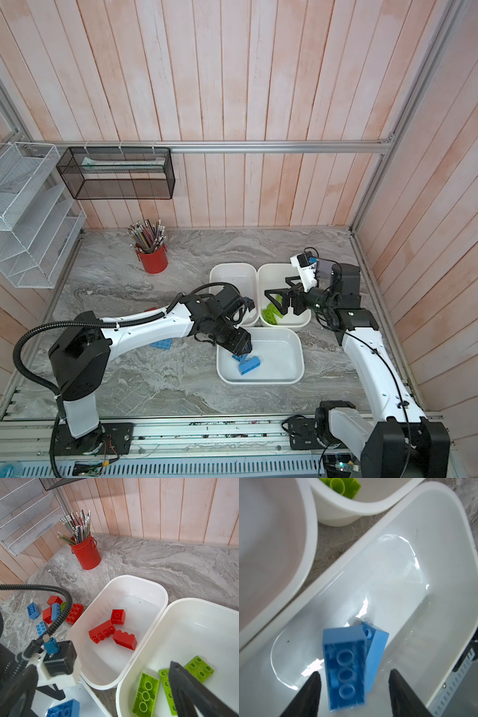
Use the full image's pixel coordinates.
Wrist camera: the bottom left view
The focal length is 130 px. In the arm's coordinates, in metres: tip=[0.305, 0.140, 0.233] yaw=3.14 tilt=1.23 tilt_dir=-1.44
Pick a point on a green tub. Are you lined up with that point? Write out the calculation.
Green tub: pixel (229, 633)
Going straight down, the gripper lands at: (141, 702)
Error right in the image ≈ 0.181 m
Error up in the image ≈ 0.088 m
Image right, in the arm's axes = (cos(yaw), sin(yaw)) = (cos(3.14), sin(3.14)) = (-1.000, 0.002)
Image up, in the arm's axes = (-sin(yaw), cos(yaw)) = (-0.002, -1.000)
Move = error right * image right + error up * image up = 0.181 * (-1.000, 0.002) + 0.088 * (-0.002, -1.000) = (-0.181, -0.088) m
Target = tip + move = (0.305, 0.140) + (-0.181, -0.088) = (0.124, 0.052) m
Distance to move = sqrt((-0.181)^2 + (-0.088)^2) = 0.201 m
Lined up (within 0.02 m)? 0.201 >= 0.02, so no
